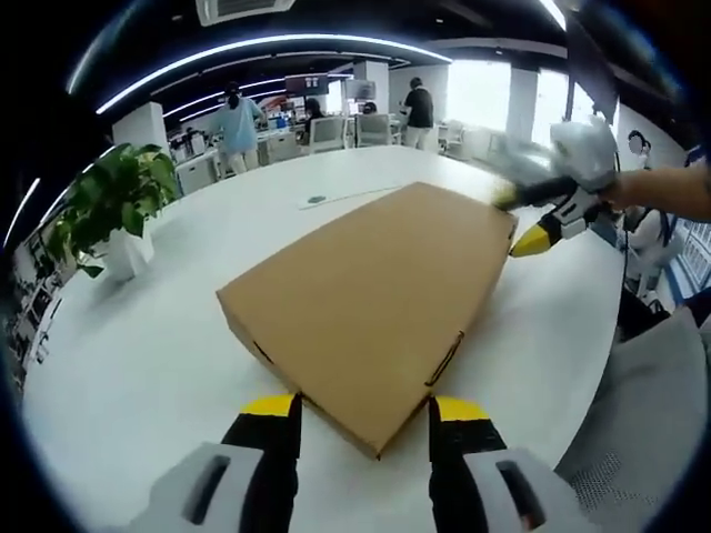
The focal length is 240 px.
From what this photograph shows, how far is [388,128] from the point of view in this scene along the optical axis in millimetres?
2524

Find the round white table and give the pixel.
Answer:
(144, 355)

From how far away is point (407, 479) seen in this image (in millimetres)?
134

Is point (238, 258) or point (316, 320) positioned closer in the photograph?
point (316, 320)

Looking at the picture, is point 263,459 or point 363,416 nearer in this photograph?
point 263,459

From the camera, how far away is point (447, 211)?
0.777 feet

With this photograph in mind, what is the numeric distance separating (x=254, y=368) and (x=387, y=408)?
0.549 feet

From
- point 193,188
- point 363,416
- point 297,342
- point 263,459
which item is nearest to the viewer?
point 263,459

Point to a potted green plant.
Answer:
(111,211)

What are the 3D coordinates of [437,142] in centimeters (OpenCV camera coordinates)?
(118.9, -248.0, 325.2)

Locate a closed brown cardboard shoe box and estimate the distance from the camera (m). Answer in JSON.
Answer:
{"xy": [372, 294], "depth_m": 0.142}

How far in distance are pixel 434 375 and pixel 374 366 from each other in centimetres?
3.0

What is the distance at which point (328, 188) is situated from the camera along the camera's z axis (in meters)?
0.554

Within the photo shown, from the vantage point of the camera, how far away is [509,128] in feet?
9.435

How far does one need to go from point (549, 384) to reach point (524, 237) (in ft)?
0.527

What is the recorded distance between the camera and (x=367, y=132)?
2.637 metres

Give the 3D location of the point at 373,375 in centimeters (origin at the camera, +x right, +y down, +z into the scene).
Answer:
(0.3, 4.0, 10.5)

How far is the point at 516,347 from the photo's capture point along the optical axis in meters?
0.214

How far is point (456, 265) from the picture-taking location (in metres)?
0.163

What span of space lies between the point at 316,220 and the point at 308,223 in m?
0.018
